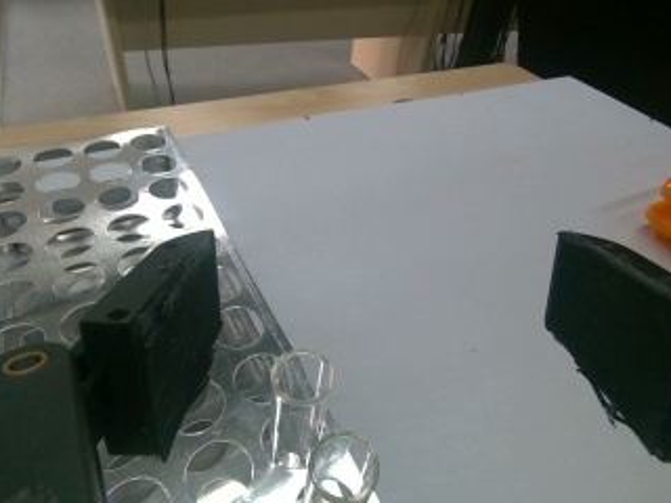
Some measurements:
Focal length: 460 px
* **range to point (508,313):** 286mm.
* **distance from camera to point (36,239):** 190mm.
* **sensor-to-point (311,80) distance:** 2149mm.
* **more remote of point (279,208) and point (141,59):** Point (141,59).
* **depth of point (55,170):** 226mm.
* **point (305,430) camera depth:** 141mm.
